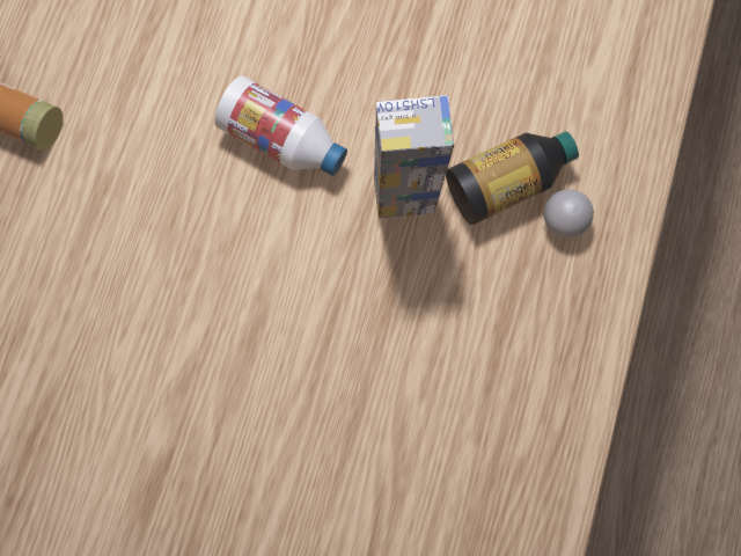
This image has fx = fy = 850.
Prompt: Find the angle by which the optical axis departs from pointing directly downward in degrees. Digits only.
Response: 11

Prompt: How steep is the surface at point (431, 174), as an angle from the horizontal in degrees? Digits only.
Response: 90

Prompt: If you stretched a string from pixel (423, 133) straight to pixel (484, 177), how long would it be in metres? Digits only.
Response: 0.152

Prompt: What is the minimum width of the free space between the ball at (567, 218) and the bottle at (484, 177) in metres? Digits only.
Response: 0.006

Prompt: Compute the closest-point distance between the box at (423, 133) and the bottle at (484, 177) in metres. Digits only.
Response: 0.012

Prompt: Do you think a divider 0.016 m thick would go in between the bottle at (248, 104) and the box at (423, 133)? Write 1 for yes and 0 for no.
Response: 1

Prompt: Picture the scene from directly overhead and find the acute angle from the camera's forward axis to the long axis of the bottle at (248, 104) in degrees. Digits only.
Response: 61

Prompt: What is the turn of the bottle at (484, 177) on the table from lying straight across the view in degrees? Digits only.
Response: 26

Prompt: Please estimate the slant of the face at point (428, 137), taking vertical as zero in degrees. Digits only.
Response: 90

